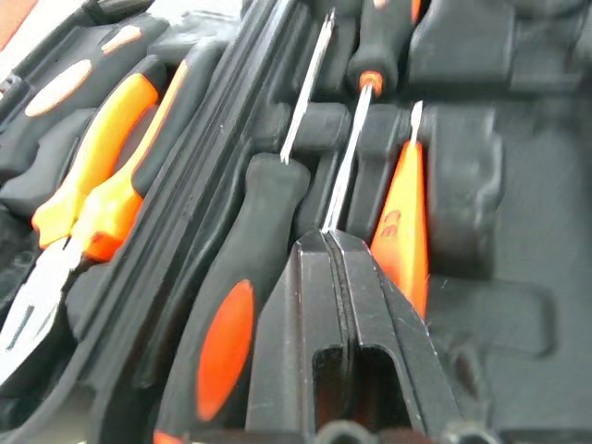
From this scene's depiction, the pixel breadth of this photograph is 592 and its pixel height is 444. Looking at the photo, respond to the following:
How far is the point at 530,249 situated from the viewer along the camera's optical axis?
107 millimetres

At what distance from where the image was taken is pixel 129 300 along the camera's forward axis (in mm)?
104

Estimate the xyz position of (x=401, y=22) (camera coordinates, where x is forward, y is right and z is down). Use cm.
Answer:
(15.4, 4.5, -8.6)

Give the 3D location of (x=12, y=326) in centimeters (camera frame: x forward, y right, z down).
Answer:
(11.2, -8.9, 3.3)

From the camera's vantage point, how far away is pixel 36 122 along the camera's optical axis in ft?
0.556

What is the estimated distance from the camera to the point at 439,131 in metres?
0.120

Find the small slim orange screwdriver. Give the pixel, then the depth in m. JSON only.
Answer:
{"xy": [403, 217], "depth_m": 0.103}

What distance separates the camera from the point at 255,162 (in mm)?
126

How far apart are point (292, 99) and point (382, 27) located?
49 mm

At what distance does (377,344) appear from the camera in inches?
2.99

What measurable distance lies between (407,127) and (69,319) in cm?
12.8

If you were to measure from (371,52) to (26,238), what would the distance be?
0.159 metres

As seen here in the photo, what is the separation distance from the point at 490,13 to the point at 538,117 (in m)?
0.051

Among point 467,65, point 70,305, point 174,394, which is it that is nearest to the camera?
point 174,394

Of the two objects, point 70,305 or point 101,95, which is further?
point 101,95

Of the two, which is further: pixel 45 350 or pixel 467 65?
pixel 467 65

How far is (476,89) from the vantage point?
135 mm

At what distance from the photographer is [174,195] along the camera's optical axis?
0.122 metres
